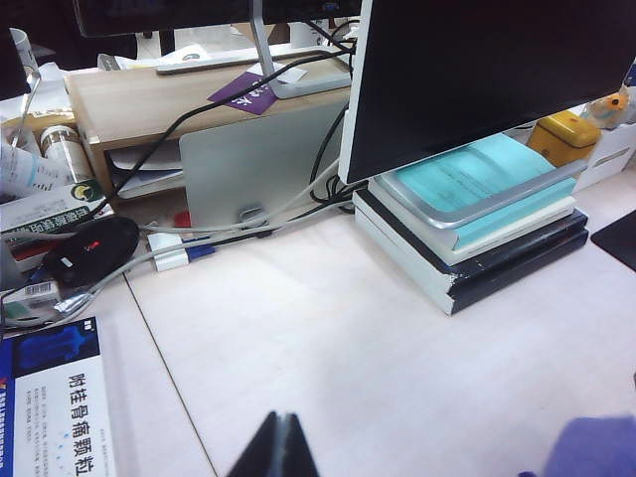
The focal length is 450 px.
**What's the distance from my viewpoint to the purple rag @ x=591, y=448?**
Its depth is about 459 mm.

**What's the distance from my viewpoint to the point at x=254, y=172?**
Its depth is about 608 mm.

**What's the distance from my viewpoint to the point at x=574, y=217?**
Its depth is about 668 mm.

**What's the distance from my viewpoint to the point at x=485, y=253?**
Its depth is about 589 mm.

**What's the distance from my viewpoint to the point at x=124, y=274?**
Its depth is about 570 mm.

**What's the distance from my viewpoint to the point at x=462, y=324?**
Its depth is about 563 mm.

